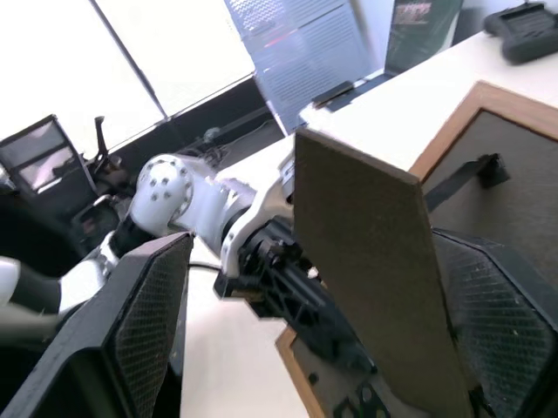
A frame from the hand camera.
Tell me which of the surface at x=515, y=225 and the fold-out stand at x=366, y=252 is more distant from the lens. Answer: The surface at x=515, y=225.
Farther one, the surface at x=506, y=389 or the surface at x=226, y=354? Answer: The surface at x=226, y=354.
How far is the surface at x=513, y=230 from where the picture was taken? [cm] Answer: ~14.4 cm.
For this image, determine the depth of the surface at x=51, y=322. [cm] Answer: ~32.1 cm.
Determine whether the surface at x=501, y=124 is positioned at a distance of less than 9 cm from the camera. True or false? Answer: False.
